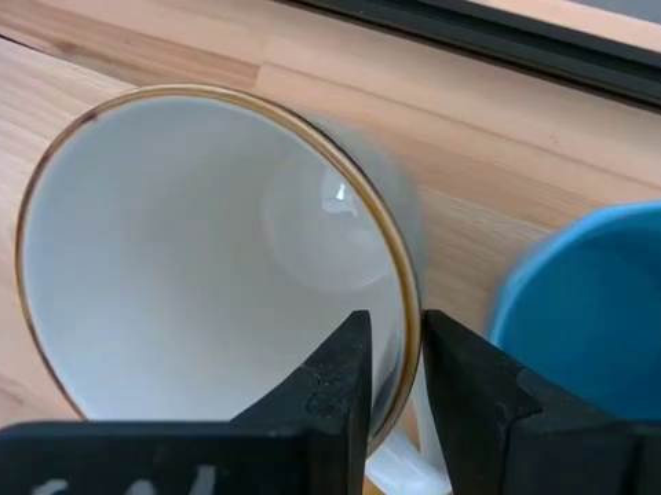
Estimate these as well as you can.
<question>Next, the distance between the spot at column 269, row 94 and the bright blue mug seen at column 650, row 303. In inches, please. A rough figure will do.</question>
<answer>Roughly 9 inches.</answer>
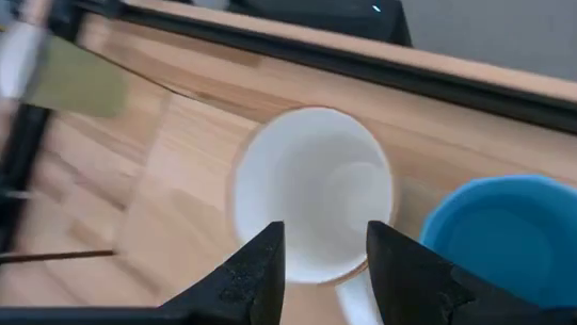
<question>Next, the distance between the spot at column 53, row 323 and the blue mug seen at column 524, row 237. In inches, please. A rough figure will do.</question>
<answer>Roughly 10 inches.</answer>
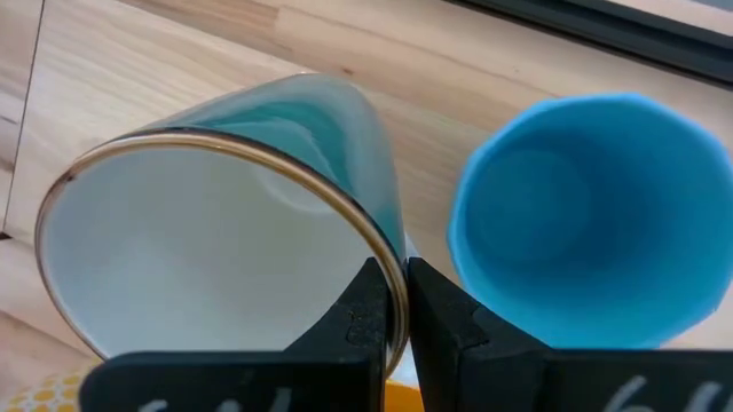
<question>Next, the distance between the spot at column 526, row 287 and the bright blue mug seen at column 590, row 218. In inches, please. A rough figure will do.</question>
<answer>Roughly 2 inches.</answer>
